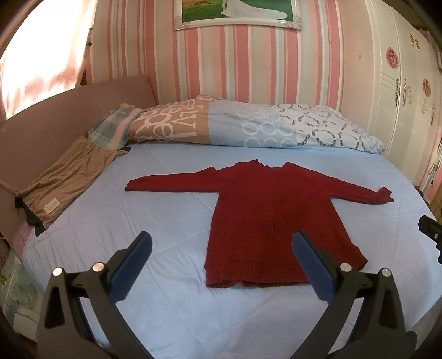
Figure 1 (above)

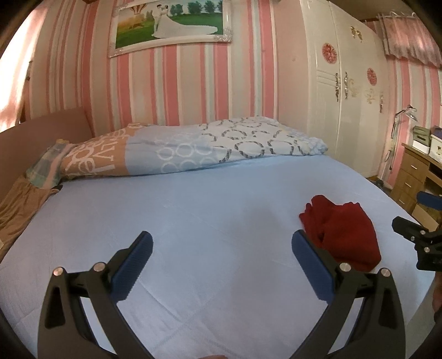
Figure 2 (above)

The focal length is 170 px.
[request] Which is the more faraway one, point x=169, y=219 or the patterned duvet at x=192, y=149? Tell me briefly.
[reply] The patterned duvet at x=192, y=149 is the farther one.
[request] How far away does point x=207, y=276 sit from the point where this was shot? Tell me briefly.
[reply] 0.340m from the camera.
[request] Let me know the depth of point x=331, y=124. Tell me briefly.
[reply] I'd estimate 1.275m.
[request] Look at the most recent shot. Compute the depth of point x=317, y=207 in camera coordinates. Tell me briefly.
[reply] Around 0.438m.
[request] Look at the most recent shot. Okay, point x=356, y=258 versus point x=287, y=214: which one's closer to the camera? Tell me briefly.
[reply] I'd say point x=356, y=258.
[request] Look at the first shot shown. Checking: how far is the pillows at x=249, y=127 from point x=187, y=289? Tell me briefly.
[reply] approx 0.824m
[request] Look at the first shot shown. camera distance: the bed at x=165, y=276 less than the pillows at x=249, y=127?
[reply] Yes.
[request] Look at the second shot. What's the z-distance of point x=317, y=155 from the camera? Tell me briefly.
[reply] It's roughly 1.029m from the lens.
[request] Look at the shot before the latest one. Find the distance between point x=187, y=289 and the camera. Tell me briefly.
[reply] Somewhere near 0.310m.
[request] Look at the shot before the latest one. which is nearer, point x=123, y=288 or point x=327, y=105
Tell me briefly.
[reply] Point x=123, y=288 is closer to the camera.
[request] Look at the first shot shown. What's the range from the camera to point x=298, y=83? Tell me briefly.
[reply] 1.467m, roughly.
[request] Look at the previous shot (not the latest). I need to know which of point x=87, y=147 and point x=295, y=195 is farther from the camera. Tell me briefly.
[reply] Point x=87, y=147 is more distant.
